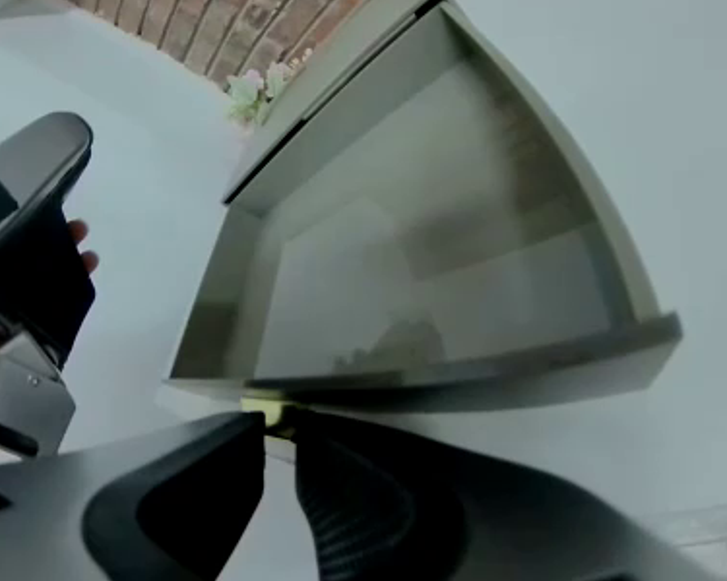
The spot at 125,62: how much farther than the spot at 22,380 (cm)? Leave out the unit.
28
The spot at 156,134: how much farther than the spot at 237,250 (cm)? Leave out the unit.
15
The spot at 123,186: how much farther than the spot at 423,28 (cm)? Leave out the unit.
27
